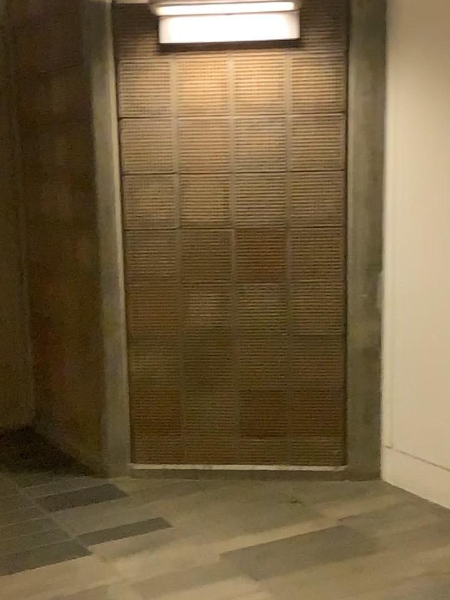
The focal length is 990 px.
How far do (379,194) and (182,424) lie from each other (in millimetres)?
1415

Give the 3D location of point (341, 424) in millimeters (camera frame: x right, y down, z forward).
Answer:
(551, 588, 4673)

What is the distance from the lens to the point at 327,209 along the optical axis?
4.53m

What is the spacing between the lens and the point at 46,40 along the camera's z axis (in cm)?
476

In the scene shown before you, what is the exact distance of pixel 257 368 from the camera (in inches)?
183

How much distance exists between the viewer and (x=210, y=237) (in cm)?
458

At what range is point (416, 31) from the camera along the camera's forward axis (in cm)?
419

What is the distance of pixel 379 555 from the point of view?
148 inches

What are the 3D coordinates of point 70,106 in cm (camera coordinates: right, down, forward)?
(-71, -89, 457)

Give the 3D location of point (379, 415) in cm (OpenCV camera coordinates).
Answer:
(71, 53, 458)

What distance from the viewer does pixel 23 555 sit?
381 centimetres

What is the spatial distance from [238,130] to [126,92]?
535 millimetres

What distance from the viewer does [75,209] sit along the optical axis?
15.3 feet

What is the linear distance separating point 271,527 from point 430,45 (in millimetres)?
2084

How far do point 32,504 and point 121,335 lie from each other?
87cm

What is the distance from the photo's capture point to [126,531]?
13.2 ft
